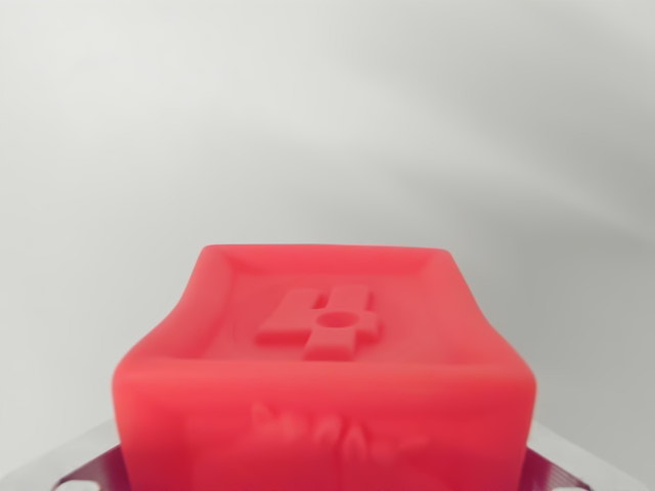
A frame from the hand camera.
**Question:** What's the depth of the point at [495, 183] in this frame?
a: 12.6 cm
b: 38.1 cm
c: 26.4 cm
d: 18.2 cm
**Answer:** c

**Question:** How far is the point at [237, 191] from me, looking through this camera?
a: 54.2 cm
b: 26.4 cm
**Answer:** b

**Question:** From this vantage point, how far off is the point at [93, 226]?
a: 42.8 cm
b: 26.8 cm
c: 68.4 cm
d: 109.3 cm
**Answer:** b

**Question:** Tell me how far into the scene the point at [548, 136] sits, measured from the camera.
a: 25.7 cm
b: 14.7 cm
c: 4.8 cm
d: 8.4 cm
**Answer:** a

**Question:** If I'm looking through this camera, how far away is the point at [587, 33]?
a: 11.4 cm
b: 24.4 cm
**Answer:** b

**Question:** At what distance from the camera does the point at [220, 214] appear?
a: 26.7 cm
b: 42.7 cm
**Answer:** a

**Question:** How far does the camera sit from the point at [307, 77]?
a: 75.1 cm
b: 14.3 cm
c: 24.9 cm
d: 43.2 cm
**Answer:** c

